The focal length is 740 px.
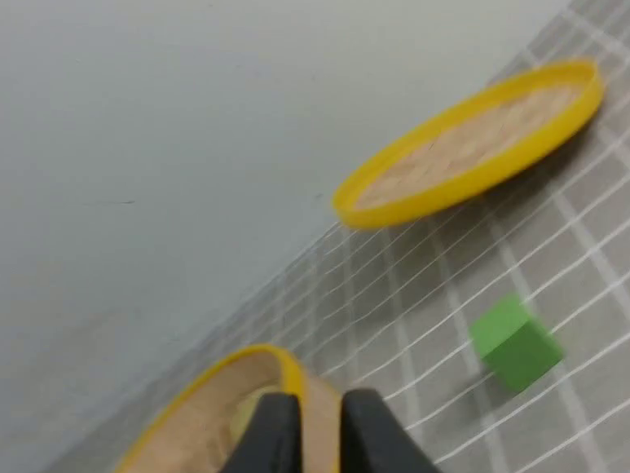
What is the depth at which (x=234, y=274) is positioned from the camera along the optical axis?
795 millimetres

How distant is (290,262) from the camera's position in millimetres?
804

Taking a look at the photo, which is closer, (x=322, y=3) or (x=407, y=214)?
(x=407, y=214)

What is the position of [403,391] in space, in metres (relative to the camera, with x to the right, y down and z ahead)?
(0.060, 0.105, 0.504)

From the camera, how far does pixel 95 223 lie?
0.747 metres

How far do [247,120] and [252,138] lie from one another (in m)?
0.019

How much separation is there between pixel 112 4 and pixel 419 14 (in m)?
0.286

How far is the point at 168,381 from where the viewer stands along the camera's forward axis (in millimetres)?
788

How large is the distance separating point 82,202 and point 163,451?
0.293 metres

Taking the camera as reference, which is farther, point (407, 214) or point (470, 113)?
point (470, 113)

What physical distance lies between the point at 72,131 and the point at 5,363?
274 mm

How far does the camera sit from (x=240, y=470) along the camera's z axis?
8.9 cm

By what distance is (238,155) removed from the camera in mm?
748

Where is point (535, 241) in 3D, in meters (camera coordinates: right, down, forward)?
(0.150, 0.004, 0.511)

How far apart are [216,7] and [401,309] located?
330 millimetres

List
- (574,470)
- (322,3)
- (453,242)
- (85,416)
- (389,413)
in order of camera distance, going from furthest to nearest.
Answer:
(85,416), (322,3), (453,242), (574,470), (389,413)

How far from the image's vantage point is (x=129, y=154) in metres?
0.728

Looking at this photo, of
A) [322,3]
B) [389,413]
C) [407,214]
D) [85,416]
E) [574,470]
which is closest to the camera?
[389,413]

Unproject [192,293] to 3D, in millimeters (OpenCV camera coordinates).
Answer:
(-133, 62, 797)

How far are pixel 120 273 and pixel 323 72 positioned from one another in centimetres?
29.7

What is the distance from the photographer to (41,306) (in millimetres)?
773

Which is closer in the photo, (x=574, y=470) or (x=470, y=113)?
(x=574, y=470)

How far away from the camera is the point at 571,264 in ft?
1.535
